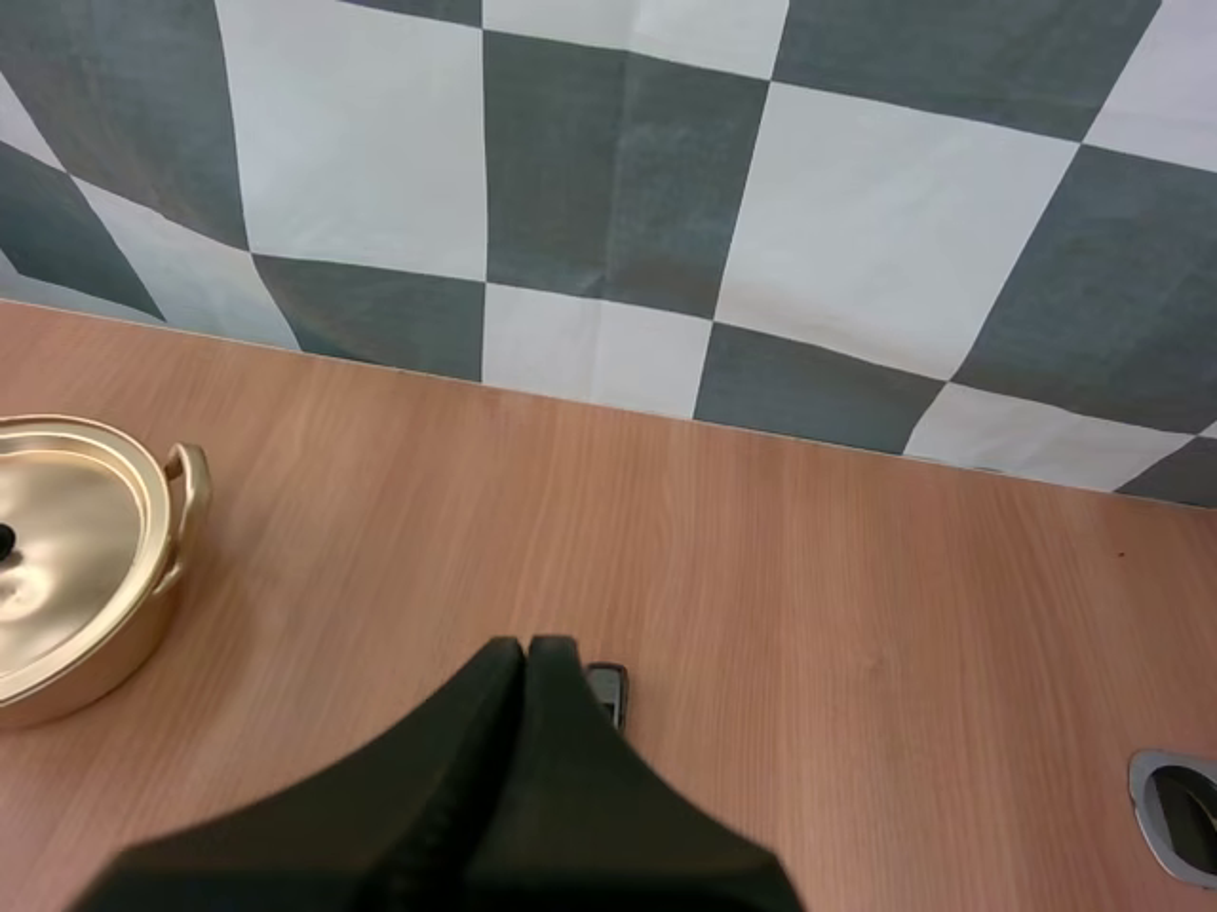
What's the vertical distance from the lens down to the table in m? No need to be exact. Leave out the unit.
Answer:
0.41
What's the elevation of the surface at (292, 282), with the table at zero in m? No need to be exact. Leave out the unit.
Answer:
0.05
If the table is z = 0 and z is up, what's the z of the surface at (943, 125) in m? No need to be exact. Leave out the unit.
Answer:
0.23
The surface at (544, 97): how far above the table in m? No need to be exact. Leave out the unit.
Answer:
0.20
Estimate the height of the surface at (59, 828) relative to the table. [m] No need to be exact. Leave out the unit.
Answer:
0.00
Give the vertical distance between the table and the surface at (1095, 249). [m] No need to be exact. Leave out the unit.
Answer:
0.19
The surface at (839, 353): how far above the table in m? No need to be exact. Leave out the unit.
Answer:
0.08
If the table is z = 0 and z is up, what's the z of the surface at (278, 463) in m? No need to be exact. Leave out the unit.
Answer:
0.00
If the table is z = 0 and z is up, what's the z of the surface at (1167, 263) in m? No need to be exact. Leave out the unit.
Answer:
0.19
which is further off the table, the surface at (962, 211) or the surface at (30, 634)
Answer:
surface at (962, 211)
